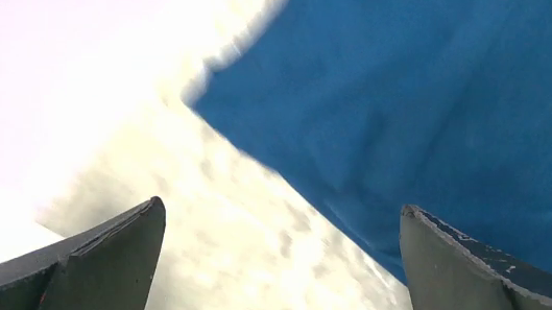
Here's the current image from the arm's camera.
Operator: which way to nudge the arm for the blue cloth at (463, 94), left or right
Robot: right
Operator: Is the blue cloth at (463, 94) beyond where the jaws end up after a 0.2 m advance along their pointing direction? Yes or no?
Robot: No
